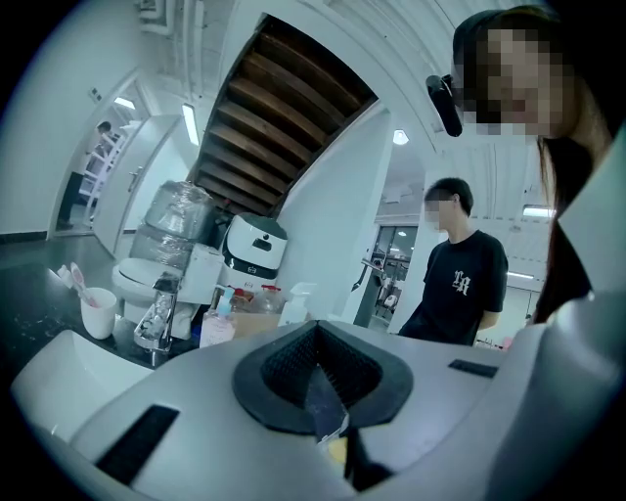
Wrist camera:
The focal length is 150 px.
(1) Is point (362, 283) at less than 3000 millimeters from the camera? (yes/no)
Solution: Yes.
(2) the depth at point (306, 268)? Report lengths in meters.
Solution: Depth: 1.172 meters.
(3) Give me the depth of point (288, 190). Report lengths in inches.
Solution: Around 76.6 inches.
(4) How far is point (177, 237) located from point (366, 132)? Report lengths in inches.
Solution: Looks like 76.7 inches.
